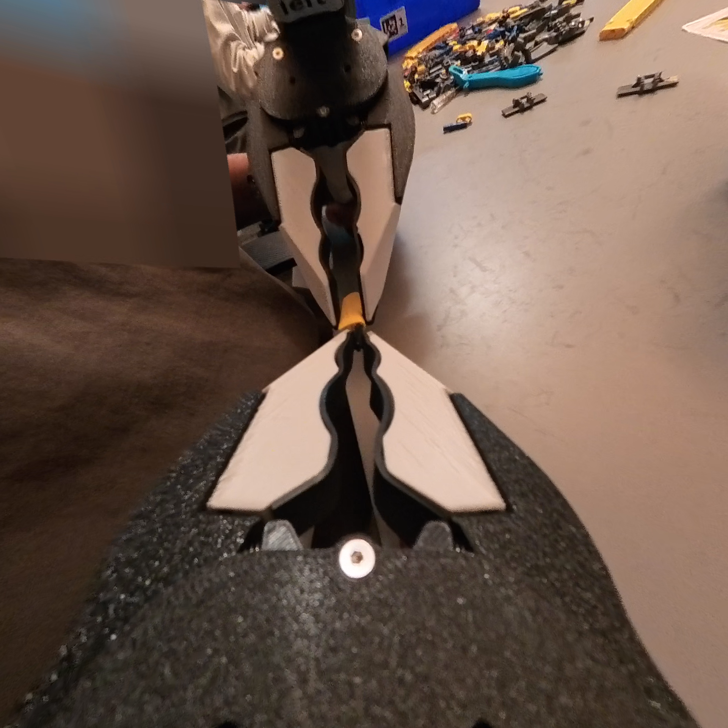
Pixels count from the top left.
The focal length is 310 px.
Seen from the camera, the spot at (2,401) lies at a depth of 3.7in.
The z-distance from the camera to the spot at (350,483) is 6.5in.
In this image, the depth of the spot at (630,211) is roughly 7.7in.
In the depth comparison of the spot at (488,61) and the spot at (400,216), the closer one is the spot at (400,216).
